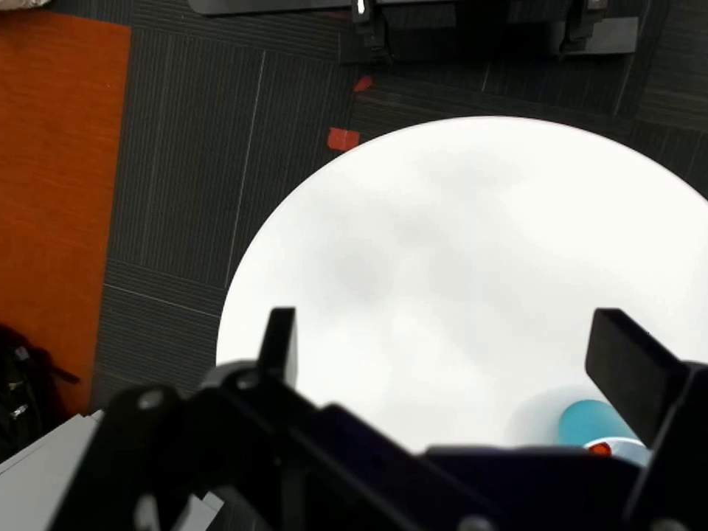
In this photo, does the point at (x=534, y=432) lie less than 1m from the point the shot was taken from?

yes

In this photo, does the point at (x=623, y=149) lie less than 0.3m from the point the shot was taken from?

no

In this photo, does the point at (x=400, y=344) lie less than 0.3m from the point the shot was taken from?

no

